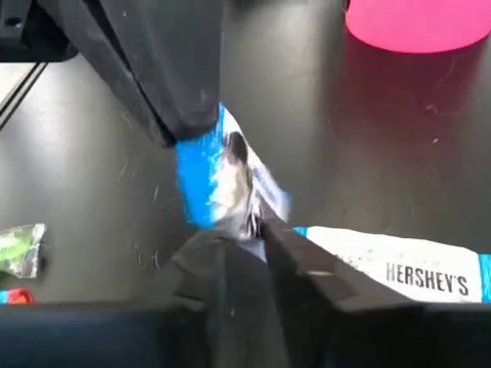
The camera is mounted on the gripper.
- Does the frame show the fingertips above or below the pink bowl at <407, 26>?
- Below.
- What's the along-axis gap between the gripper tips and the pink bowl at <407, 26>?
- 16.9 cm.
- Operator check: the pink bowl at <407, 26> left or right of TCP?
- Right.
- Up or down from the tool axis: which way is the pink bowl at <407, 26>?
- Up.
